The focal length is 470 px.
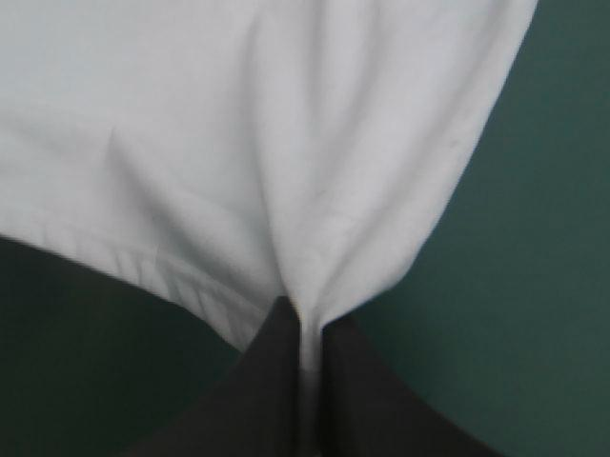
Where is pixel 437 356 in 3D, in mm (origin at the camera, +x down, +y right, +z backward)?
(84, 74, -265)

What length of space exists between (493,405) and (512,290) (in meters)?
0.06

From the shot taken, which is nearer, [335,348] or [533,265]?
[335,348]

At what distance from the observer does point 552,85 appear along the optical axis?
293mm

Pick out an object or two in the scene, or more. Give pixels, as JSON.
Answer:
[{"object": "T-shirt", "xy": [238, 124]}]

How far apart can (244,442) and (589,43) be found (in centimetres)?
32.8

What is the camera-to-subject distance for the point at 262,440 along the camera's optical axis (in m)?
0.06

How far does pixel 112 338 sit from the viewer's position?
0.29 m

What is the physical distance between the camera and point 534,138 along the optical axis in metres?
0.29

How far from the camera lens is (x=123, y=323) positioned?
28.9 cm

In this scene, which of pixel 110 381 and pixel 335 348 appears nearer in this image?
pixel 335 348

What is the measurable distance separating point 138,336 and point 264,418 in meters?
0.24

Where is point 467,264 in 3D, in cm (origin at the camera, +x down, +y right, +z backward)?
(3.4, 9.5, -27.4)

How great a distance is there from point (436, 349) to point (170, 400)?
0.15m

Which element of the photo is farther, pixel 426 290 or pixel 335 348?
pixel 426 290

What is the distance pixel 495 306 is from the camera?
26.7 cm

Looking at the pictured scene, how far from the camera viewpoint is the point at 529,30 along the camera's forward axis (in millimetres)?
304

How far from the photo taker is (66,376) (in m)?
0.29
